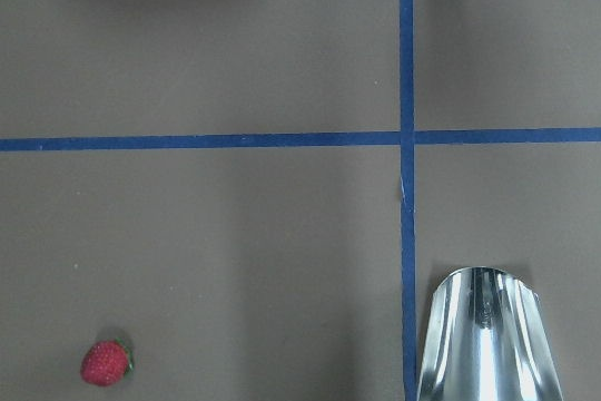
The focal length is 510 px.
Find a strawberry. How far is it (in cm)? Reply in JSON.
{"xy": [107, 362], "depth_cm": 37.6}
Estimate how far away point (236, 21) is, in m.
0.392
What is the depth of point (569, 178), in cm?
36.8
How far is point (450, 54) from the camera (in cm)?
37.7
